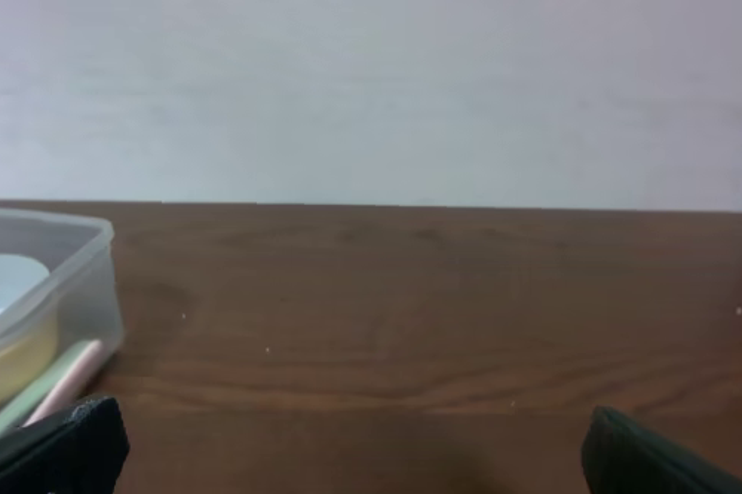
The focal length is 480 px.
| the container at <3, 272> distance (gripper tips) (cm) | 34.5 |
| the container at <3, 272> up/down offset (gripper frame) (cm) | down by 7.4 |
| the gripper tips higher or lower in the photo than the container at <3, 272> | lower |
